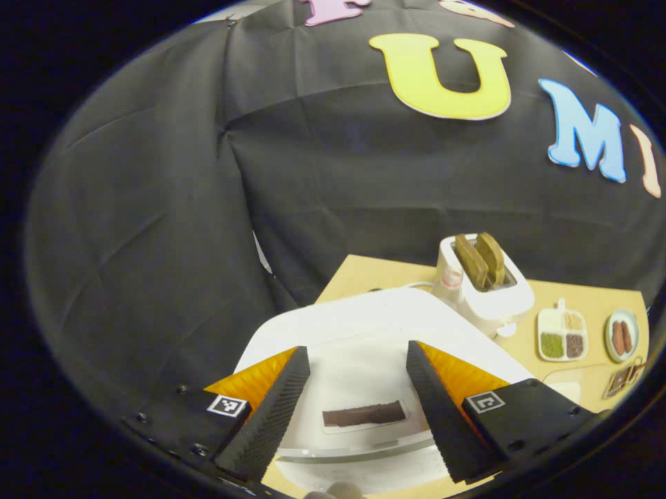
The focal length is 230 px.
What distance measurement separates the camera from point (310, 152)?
22.81 inches

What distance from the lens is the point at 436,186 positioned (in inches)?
20.65

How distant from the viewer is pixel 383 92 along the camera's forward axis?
406 millimetres

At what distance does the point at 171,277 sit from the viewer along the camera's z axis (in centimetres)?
54.4

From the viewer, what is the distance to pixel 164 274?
52.4 centimetres

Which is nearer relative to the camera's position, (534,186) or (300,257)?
(534,186)

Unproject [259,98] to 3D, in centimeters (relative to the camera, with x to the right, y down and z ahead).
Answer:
(-23.8, -51.8, 49.4)

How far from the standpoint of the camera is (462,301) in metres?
0.345

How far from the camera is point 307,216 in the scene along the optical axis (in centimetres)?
73.5

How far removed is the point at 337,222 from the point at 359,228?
0.074 meters

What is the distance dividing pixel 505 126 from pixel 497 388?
0.605 m

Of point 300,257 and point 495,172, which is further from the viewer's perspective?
point 300,257

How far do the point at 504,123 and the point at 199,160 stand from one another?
858 millimetres

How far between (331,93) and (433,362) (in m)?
0.646

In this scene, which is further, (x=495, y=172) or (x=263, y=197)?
(x=263, y=197)

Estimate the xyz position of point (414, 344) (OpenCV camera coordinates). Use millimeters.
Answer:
(57, 78, 139)

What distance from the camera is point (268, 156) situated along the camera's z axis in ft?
2.043

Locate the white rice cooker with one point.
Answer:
(361, 326)
